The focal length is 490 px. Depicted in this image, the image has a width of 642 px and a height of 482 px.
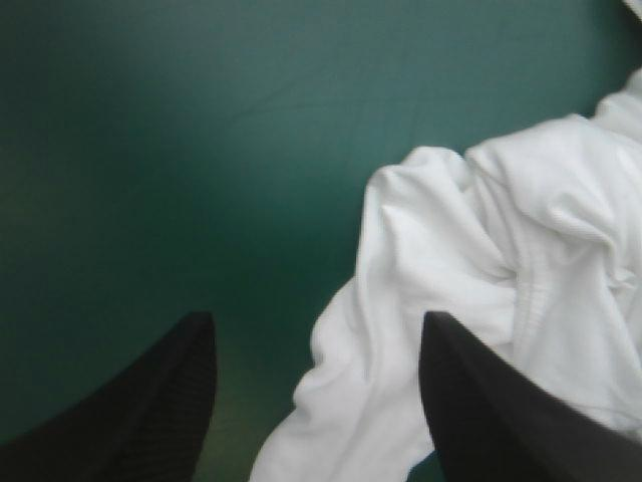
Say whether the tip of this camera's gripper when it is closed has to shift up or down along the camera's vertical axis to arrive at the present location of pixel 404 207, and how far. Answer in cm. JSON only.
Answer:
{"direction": "up", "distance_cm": 3.6}

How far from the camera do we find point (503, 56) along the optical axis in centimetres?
25.4

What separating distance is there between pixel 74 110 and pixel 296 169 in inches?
4.94

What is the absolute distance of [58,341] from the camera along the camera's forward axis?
279mm

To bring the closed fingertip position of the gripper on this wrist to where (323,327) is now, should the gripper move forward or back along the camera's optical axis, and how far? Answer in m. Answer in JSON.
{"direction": "forward", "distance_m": 0.144}

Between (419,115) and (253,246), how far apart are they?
0.367ft

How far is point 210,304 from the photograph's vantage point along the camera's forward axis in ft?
0.892

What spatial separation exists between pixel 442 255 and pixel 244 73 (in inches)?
5.57

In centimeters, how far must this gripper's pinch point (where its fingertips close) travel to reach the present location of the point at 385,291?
14.7

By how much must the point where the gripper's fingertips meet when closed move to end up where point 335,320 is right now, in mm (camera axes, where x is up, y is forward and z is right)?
(-24, 144, 8)

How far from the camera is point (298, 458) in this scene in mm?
269

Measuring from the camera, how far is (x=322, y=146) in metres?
0.263

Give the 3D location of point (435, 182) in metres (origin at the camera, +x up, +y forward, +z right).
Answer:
(0.017, 0.253, 0.061)

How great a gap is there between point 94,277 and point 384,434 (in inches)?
7.04

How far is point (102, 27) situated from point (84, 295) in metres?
0.146

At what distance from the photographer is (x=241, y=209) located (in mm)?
268

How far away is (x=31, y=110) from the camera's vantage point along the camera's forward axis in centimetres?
27.5

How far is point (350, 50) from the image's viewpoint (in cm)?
25.8

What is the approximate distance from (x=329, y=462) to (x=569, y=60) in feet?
0.795

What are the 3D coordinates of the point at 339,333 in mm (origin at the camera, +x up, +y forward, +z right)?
(-63, 264, 12)

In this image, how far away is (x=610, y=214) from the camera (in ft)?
0.792

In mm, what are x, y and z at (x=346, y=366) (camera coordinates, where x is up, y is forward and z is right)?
(-80, 265, 16)
